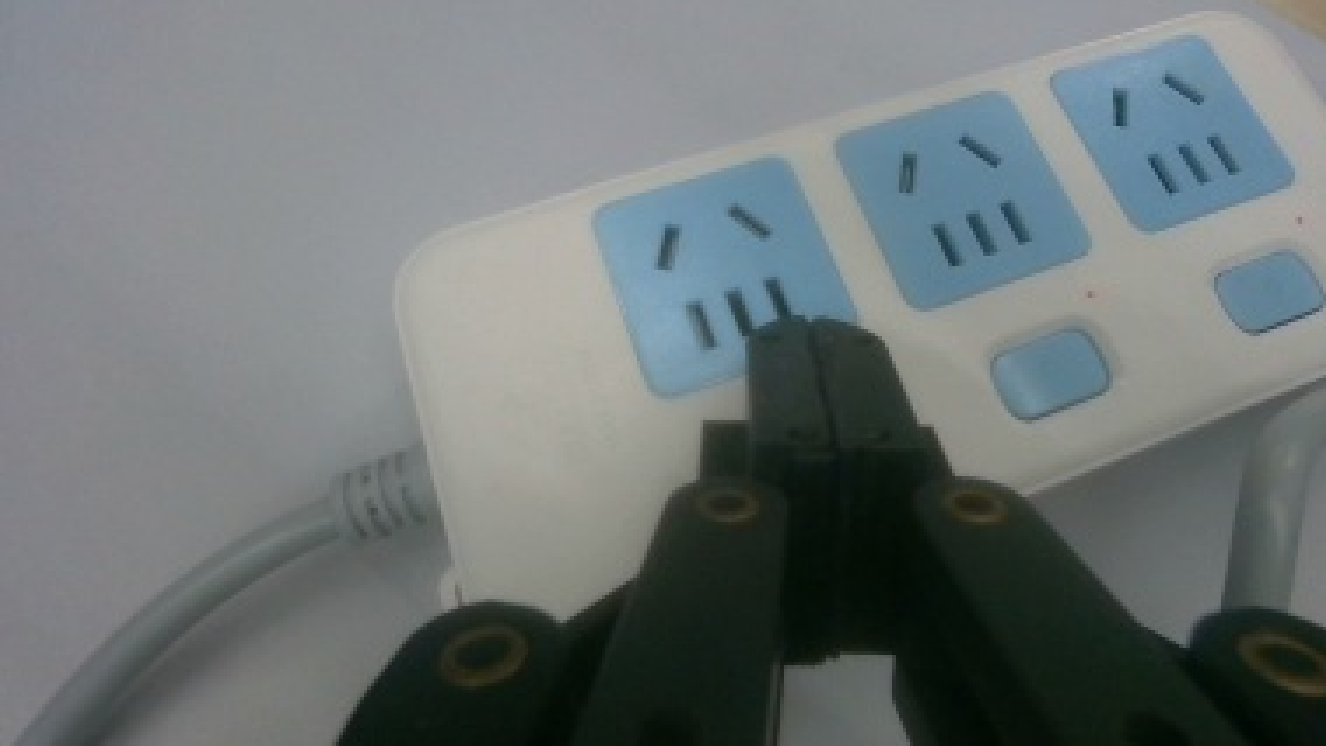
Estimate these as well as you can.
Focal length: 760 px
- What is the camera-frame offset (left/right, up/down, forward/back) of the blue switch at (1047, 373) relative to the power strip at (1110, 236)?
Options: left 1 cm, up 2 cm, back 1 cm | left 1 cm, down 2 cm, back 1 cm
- left 1 cm, down 2 cm, back 1 cm
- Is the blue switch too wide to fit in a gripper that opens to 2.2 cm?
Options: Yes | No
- No
